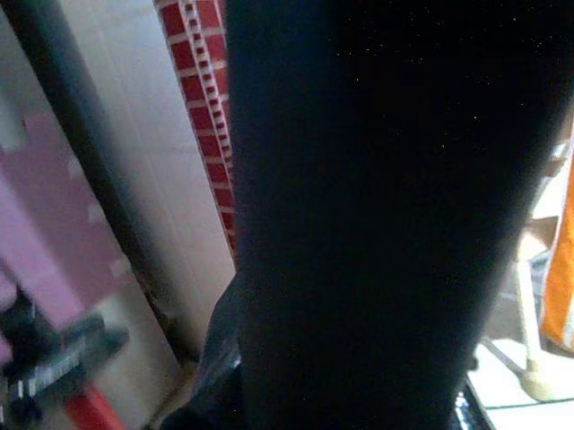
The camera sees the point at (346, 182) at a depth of 0.050 meters.
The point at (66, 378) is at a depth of 0.210 meters.
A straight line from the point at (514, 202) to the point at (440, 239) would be 0.011 meters long.
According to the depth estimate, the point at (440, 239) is 0.052 meters from the camera.
